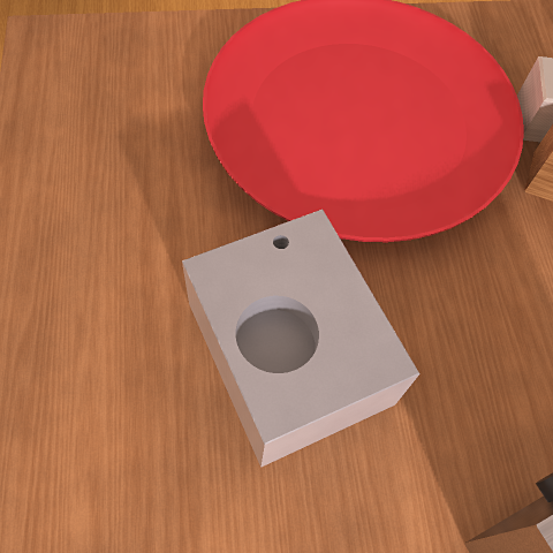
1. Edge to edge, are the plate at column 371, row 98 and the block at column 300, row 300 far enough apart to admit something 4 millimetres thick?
yes
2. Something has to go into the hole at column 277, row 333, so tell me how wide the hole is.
36 millimetres
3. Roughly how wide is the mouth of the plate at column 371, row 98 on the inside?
187 millimetres
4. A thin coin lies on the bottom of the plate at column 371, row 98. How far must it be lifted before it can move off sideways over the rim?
15 millimetres
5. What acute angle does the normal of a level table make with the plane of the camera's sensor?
62 deg
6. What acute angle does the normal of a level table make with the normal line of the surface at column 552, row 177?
90 deg
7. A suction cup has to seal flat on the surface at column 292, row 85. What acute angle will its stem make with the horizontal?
90 deg
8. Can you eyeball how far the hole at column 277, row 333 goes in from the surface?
15 millimetres
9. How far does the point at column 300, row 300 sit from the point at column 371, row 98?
177 millimetres
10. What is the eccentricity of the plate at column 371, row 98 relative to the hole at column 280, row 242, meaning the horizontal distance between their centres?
126 millimetres
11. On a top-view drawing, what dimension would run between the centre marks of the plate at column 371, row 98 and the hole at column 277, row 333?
169 millimetres
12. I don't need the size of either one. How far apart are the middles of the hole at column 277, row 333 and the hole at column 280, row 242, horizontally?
45 millimetres
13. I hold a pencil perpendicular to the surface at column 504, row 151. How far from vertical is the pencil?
30 deg
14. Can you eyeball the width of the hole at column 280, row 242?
7 millimetres
